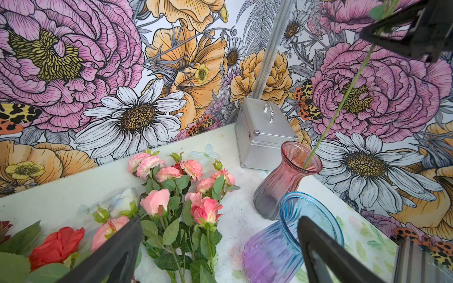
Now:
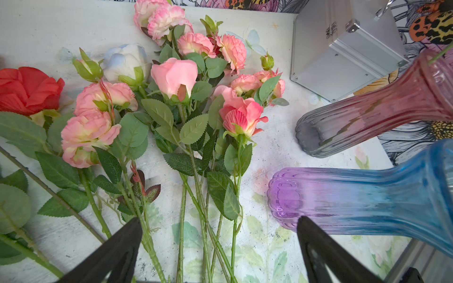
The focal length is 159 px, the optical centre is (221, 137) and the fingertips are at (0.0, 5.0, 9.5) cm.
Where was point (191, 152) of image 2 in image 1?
[172, 250]
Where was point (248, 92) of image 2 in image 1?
[208, 190]
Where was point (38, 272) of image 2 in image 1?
out of view
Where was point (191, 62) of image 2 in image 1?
[164, 189]
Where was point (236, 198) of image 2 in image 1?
[213, 277]
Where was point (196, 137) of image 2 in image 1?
[174, 237]
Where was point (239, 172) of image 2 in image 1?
[211, 254]
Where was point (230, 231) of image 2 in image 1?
out of view
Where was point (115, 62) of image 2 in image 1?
[117, 203]
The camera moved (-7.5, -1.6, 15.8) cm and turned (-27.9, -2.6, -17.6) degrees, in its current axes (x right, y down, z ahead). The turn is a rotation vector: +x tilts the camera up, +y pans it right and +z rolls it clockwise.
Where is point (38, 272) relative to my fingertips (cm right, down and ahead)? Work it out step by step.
Same point in image 1: out of view, so can't triangulate
Depth ≈ 17.9 cm
Right of the camera ≈ -20.6 cm
Down from the camera ≈ 14.4 cm
From the fingertips = (right, down, depth) - fingertips = (-20.6, 14.4, 17.9) - (0.0, 5.0, 9.5) = (-20.6, 9.4, 8.4) cm
If I closed now, would that point be between the fingertips? no
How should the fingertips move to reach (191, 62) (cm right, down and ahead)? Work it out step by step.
Same point in image 1: (164, 189)
Lens distortion: small, but non-square pixels can throw off triangulation
Depth ≈ 22.2 cm
Right of the camera ≈ -4.2 cm
Down from the camera ≈ -9.7 cm
From the fingertips = (right, down, depth) - fingertips = (-4.2, -9.7, 22.2) - (0.0, 5.0, 9.5) = (-4.2, -14.7, 12.7) cm
If I closed now, would that point be between the fingertips? no
